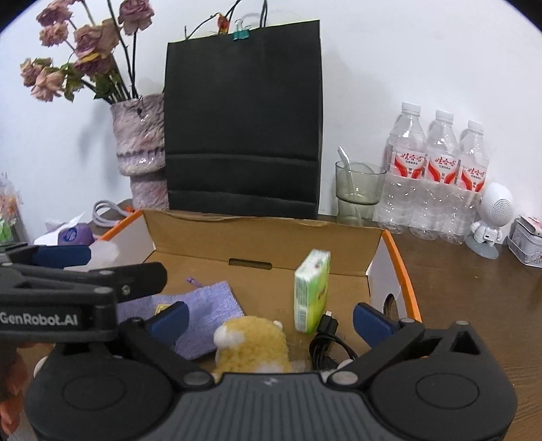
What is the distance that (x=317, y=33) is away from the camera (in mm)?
226

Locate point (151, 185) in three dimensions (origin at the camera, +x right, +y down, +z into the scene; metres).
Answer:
(-0.231, -0.115, 0.438)

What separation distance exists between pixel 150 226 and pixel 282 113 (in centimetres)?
24.1

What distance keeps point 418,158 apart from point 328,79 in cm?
19.7

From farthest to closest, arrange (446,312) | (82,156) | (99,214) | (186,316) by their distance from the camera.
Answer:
(82,156)
(99,214)
(446,312)
(186,316)

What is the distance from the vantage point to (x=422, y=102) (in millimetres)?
319

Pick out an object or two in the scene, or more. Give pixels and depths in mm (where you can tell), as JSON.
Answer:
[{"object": "black paper bag", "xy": [242, 119], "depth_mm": 324}, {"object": "green tissue pack", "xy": [312, 292], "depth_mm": 208}, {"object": "spoon", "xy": [345, 158], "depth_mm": 414}, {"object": "yellow plush toy", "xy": [252, 344], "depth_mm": 161}, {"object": "black cable", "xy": [325, 339]}]

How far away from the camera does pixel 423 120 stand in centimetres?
33.4

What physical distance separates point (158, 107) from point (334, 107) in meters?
0.309

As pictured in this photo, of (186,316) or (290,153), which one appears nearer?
(186,316)

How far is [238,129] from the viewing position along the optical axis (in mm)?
333

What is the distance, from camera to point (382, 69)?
0.312 m

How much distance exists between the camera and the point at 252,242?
1.019 ft

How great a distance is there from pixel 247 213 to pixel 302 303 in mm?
211

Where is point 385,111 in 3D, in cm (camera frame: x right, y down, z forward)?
(19.1, -22.5, 35.1)

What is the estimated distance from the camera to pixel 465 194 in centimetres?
32.6

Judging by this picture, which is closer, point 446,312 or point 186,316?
point 186,316

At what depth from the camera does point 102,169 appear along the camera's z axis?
58.4cm
